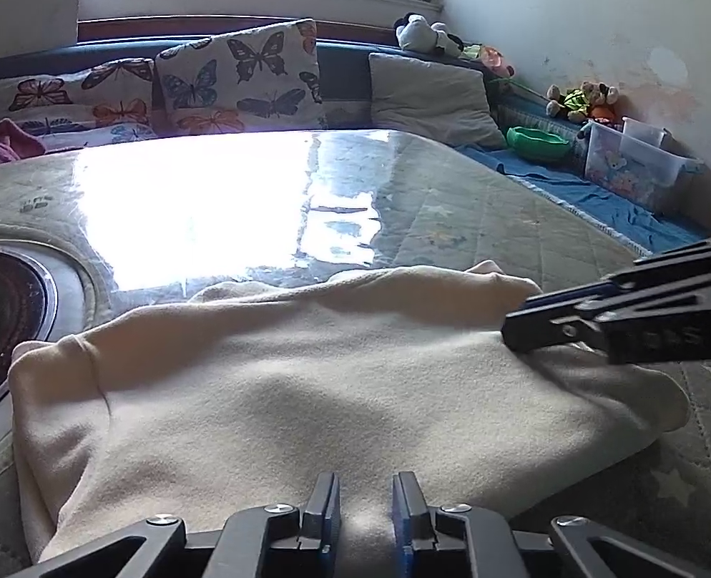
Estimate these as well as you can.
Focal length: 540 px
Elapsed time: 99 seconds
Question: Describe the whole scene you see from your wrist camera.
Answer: A cream piece of fabric lies on a table with a shiny, patterned cover, with my gripper's jaws at the bottom edge and another dark gripper touching the cloth from the right. Behind the table is a seating area with cushions, some soft toys and a plastic container. Bright light reflects off the tabletop.

Question: What is the distance between the camera and the storage box near <635, 162>?
Answer: Approx. 6.0 ft.

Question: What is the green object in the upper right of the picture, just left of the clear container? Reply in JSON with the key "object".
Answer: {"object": "green bowl or basin"}

Question: Now find how far the cream garment near <292, 398> is from the storage box near <635, 162>.
Answer: Approx. 6.7 ft.

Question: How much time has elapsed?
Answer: 99 seconds

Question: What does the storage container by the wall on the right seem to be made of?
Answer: Translucent plastic

